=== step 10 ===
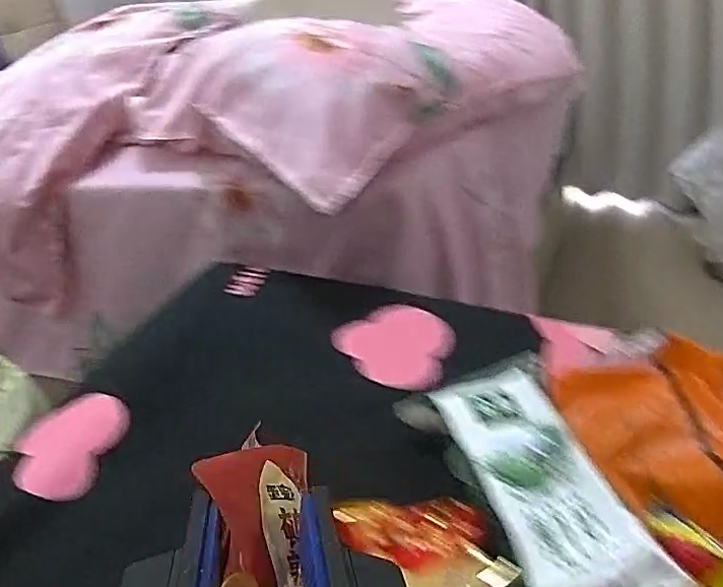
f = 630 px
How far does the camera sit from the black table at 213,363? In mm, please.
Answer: 393
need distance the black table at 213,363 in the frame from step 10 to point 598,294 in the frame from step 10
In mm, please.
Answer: 1351
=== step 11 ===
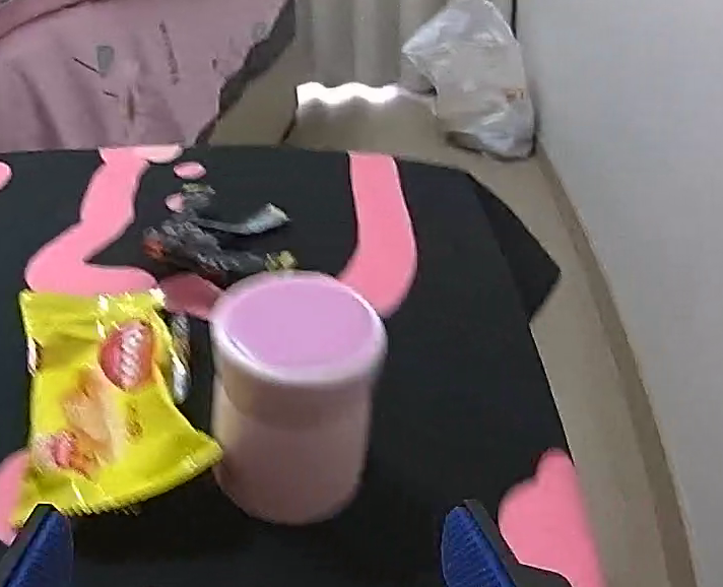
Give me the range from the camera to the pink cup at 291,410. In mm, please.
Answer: 169
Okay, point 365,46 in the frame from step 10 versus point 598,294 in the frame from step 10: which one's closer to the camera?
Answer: point 365,46 in the frame from step 10
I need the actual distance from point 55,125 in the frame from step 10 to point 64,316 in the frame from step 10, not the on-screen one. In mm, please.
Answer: 233
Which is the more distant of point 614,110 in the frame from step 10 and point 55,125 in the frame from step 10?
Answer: point 614,110 in the frame from step 10
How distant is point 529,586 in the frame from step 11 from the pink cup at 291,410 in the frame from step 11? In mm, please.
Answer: 95
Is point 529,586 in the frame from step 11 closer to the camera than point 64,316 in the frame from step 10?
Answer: Yep.
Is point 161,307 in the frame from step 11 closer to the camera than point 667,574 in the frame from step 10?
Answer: Nope.
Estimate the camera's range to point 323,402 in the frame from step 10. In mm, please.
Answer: 364
